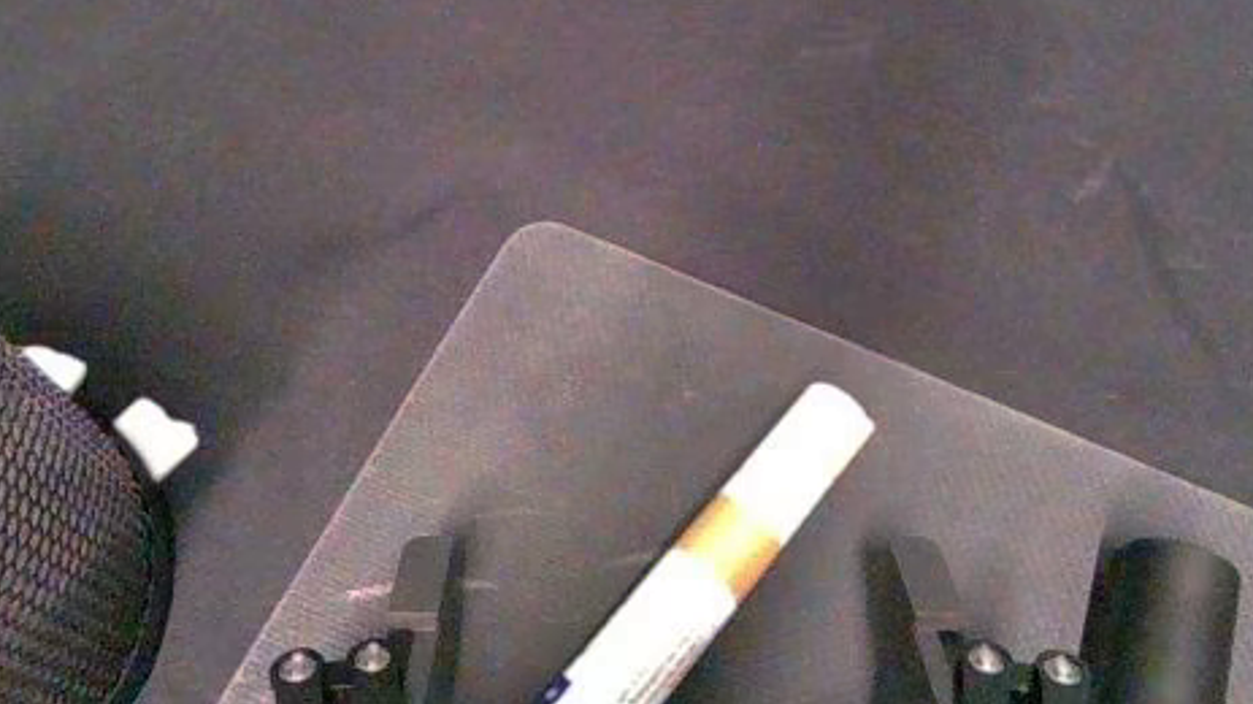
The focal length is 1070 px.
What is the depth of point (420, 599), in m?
0.15
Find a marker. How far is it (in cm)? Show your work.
Location: (694, 597)
Edges: (625, 595), (699, 659)
Apparent span = sqrt((699 - 625)^2 + (659 - 595)^2) = 98 px
Actual span ≈ 1.6 cm
Depth = focal length * actual span / apparent span = 1070 * 1.6 / 98 = 17.5 cm
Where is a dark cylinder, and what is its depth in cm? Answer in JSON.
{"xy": [1167, 624], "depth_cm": 17.2}
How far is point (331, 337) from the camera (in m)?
0.22
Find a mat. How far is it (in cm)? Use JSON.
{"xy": [577, 369], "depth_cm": 21.2}
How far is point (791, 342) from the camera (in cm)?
21.8
